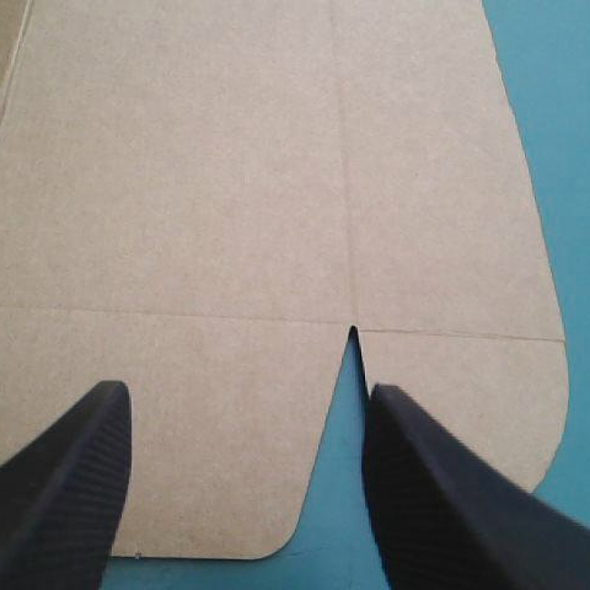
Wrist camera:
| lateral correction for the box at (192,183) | Left. |
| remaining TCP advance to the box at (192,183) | 21.2 centimeters. |
